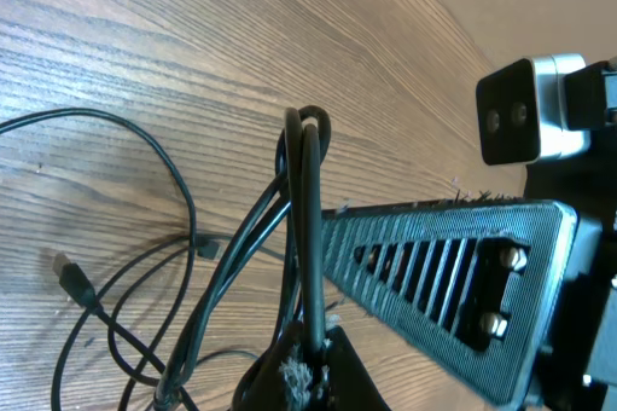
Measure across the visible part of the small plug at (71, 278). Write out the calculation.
True size: about 4.4 cm
Endpoints: (55, 256), (93, 307)
Size in pixels = sqrt((93 - 55)^2 + (307 - 256)^2) = 64 px
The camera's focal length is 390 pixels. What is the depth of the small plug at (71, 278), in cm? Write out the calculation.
Distance from the camera = focal length * true size / size in pixels = 390 * 4.4 / 64 = 26.8 cm
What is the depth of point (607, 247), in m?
0.12
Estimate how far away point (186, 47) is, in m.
0.31
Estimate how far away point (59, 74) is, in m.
0.25
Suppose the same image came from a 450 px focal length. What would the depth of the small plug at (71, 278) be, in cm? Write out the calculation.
Distance from the camera = focal length * true size / size in pixels = 450 * 4.4 / 64 = 30.9 cm
